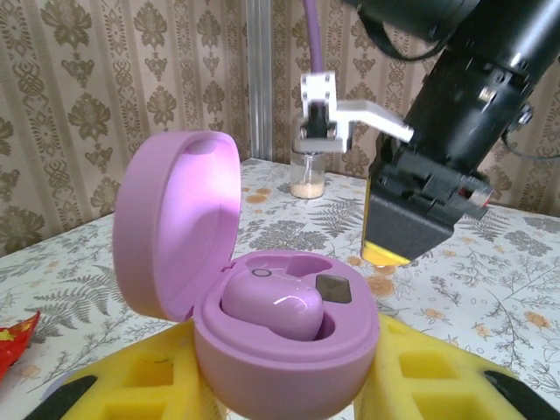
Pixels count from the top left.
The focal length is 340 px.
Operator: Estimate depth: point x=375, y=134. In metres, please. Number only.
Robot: 0.746
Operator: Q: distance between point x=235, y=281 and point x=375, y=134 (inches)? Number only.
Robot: 28.8
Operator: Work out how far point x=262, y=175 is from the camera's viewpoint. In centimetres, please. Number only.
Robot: 76.4
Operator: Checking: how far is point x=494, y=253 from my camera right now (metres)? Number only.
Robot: 0.468
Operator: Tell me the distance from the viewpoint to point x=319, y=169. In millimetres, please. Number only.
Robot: 626
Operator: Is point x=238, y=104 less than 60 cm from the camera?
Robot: No.
